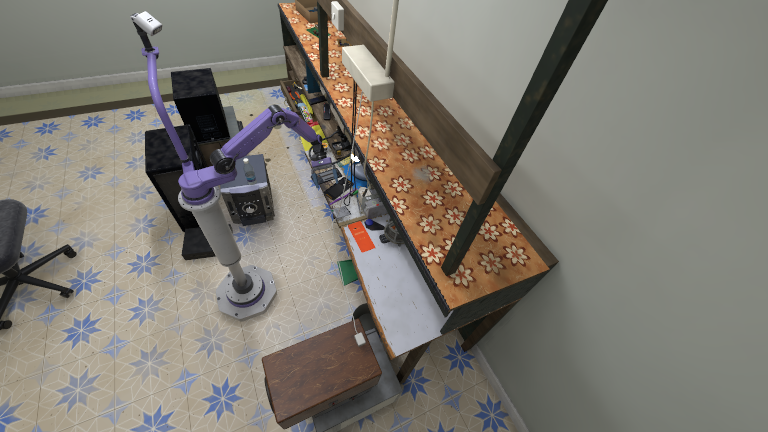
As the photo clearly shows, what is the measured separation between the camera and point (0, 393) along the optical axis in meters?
1.742

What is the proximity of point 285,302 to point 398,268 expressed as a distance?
1.014m

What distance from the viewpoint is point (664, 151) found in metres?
0.873

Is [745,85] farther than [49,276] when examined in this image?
No

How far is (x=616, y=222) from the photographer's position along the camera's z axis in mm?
1043

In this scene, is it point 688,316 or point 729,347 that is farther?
point 688,316

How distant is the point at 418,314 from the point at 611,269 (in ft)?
2.381

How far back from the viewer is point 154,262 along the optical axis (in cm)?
227.7

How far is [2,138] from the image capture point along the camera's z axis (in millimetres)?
2817

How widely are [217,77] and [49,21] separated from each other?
1.327 meters

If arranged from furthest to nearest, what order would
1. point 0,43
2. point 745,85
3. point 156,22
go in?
point 0,43 > point 156,22 > point 745,85

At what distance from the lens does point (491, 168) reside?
782 mm

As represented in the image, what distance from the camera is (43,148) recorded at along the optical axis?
9.176 ft

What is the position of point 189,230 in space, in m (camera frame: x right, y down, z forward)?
(-1.375, 0.103, 2.374)

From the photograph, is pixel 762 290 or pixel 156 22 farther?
pixel 156 22

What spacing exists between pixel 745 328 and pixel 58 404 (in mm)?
2818

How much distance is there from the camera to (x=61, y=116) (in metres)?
3.054

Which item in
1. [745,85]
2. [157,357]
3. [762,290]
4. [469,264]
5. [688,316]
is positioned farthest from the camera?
[157,357]

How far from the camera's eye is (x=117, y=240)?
7.708 ft

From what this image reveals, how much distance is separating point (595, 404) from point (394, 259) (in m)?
0.989

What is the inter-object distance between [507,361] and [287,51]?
8.699ft

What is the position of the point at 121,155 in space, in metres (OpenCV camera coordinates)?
(-2.220, -0.512, 2.840)

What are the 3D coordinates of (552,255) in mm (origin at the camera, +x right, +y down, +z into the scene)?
(653, 153, 1302)
